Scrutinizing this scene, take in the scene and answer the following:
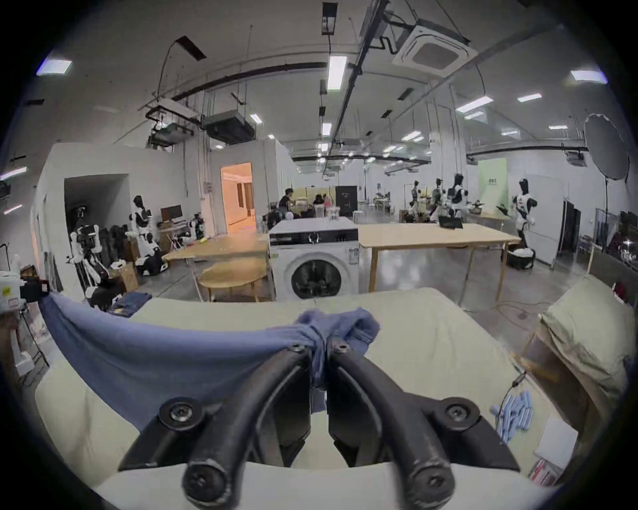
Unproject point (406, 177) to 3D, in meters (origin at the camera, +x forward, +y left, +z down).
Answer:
(6.416, -3.395, -3.004)

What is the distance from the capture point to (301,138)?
23.785ft

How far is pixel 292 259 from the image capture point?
48.40 inches

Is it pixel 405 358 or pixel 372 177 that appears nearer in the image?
pixel 405 358

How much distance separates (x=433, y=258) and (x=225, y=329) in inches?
133.95

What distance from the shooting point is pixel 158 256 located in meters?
2.740

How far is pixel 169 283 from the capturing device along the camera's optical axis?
2390 mm

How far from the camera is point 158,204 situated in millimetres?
3884

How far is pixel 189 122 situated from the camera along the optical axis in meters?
3.877

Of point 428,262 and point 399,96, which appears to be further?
point 399,96

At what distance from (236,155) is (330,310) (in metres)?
6.424

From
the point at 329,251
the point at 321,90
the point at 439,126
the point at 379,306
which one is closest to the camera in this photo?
the point at 379,306

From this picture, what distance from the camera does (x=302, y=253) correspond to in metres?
1.213

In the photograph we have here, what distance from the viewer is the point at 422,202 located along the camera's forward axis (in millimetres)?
5516

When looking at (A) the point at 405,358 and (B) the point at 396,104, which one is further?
(B) the point at 396,104

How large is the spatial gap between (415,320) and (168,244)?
504.6cm

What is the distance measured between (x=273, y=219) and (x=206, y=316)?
1945mm

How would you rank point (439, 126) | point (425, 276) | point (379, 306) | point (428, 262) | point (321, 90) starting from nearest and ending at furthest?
point (379, 306), point (425, 276), point (428, 262), point (439, 126), point (321, 90)

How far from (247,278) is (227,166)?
18.462 ft

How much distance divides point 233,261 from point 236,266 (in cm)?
19.1

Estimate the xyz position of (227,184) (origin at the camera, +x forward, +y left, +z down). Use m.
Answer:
(6.039, 3.337, -2.580)

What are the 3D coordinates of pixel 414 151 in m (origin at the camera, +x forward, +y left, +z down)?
(6.509, -3.999, -4.327)

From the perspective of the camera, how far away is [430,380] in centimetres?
39.7
